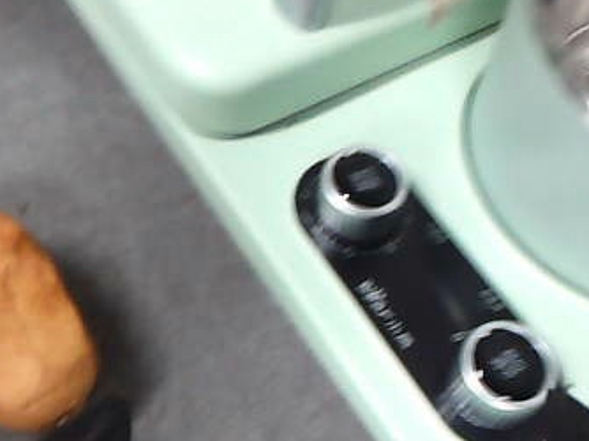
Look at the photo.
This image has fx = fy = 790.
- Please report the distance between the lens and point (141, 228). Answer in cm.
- About 36.7 cm from the camera.
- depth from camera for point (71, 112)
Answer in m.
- 0.397 m.
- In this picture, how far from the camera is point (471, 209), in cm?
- Close to 32.3 cm.
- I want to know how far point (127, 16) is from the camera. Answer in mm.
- Somewhere near 320 mm.
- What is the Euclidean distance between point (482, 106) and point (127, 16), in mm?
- About 146 mm apart.
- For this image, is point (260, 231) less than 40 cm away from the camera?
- Yes
